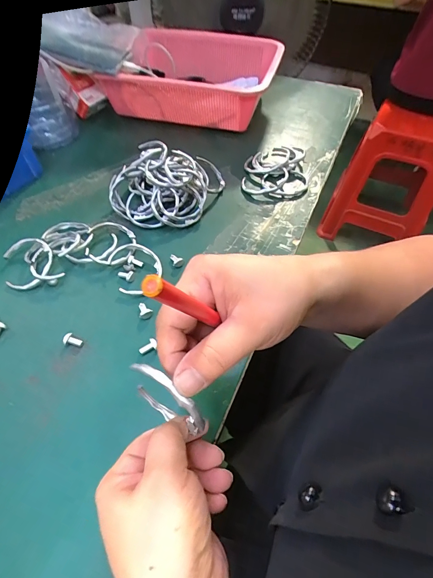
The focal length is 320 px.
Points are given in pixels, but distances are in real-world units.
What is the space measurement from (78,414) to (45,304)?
0.13 m

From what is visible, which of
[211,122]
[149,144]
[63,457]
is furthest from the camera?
[211,122]

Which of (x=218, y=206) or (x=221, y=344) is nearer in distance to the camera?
(x=221, y=344)

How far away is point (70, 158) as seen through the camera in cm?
50.9

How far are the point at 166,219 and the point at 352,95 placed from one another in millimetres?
487

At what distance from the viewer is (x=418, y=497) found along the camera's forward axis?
0.12 metres

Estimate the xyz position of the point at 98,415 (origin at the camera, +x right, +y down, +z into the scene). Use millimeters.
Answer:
(-102, 110, 278)

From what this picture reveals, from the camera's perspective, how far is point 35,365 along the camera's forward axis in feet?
0.99

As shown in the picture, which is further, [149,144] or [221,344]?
[149,144]

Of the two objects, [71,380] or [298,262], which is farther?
[71,380]

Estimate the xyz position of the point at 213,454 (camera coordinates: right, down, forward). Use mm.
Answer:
(-2, 107, 206)

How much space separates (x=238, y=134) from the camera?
0.54m

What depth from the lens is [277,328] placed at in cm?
17.9

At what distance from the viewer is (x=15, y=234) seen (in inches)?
15.80

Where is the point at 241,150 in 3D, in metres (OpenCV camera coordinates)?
(0.045, -0.243, 0.561)

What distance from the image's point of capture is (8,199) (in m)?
0.44

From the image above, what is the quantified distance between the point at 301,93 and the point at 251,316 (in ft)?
2.00

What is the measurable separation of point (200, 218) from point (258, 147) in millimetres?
235

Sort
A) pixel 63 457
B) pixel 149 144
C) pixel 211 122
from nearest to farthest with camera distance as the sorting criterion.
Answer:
pixel 63 457 < pixel 149 144 < pixel 211 122

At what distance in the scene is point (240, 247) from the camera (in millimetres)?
386

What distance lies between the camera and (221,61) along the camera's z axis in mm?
599

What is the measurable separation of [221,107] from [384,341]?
43.7 centimetres

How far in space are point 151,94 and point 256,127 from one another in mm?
181
